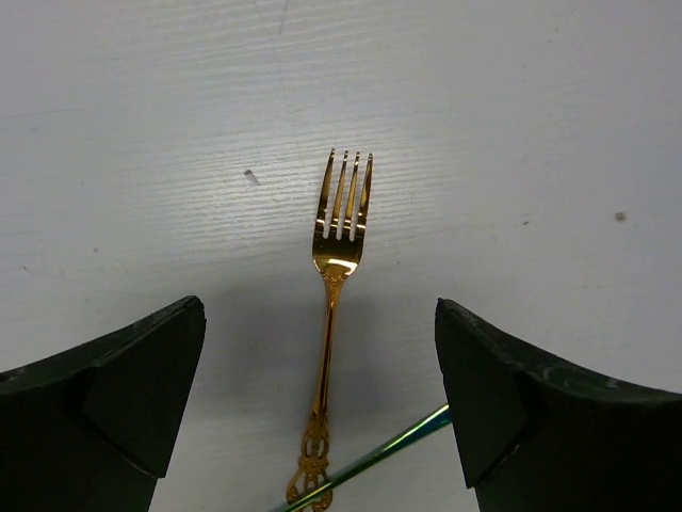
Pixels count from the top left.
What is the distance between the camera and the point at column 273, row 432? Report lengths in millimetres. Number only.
228
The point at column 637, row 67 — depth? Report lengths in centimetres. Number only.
22.5
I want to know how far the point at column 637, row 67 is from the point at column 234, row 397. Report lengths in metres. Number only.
0.283
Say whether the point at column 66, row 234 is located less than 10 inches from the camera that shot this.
Yes.
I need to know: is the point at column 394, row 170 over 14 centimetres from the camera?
Yes.
